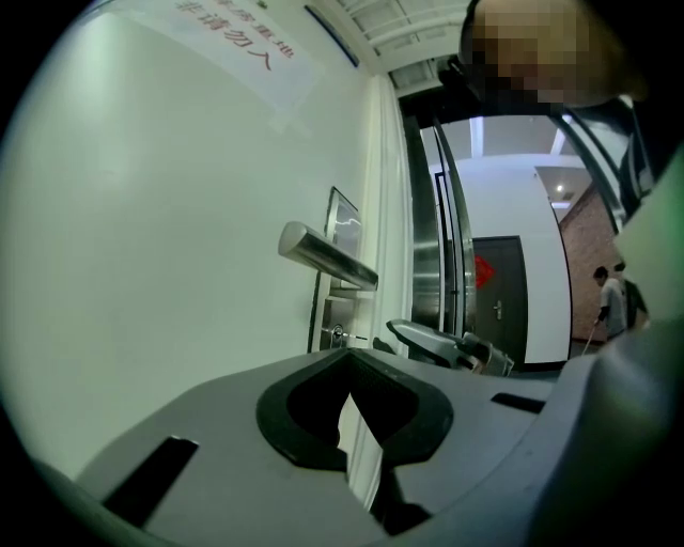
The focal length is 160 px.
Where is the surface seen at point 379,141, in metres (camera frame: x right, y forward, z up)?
(0.086, 0.312, 0.307)

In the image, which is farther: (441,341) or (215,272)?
(441,341)

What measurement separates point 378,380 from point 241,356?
110 mm

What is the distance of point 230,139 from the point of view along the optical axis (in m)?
0.10

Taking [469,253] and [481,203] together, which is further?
[481,203]

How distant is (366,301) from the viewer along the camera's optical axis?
0.24 metres

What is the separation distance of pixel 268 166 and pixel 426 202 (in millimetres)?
670

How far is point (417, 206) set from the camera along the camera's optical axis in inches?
24.19

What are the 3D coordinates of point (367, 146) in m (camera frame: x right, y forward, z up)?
(0.055, 0.314, 0.289)

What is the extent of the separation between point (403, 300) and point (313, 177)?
260 mm

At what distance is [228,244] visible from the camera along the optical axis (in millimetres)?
108

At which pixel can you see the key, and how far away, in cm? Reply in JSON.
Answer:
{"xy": [338, 332], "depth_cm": 19.8}

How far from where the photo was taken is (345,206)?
23.3 cm

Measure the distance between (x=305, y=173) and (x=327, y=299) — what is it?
0.15 metres

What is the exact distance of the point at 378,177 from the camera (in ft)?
0.94

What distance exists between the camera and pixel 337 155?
22.5cm

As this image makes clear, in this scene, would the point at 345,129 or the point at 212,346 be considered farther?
the point at 345,129

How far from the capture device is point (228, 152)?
3.90 inches
